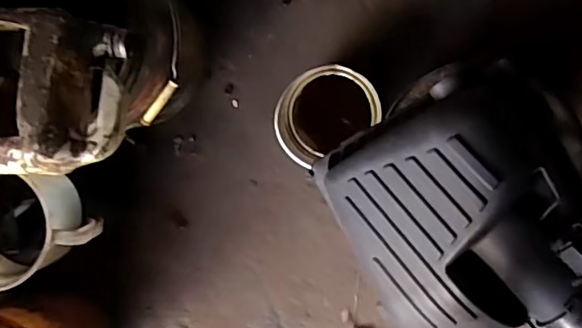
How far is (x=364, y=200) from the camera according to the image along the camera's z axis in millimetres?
572

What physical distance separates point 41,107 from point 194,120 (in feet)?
1.548

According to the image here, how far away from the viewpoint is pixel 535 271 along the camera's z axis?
48.8cm

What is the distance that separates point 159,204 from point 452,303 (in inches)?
29.25

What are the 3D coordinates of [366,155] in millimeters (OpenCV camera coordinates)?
(76, -9, 566)

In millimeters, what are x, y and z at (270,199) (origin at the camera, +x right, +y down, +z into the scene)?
(-38, 68, 1123)

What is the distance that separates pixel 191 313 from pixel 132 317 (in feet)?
0.405

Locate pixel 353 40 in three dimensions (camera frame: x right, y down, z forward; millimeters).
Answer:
(120, -233, 1078)

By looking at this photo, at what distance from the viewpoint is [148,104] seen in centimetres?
91.8

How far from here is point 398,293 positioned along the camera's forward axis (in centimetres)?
56.9

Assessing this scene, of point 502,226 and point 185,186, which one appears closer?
point 502,226

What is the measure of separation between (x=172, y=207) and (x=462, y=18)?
655 mm

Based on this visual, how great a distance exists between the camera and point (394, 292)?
0.572 m

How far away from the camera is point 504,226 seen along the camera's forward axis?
0.485 meters

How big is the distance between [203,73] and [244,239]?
32.7 centimetres

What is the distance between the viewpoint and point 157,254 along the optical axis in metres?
1.160

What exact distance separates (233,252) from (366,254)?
0.594m

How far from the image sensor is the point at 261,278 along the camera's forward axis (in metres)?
1.134

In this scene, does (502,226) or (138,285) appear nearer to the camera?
(502,226)

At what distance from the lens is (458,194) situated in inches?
19.61

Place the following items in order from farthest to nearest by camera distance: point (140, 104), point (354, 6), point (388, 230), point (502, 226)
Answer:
point (354, 6) > point (140, 104) > point (388, 230) > point (502, 226)

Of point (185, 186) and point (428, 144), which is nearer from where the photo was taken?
point (428, 144)

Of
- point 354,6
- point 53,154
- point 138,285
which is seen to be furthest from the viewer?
point 138,285
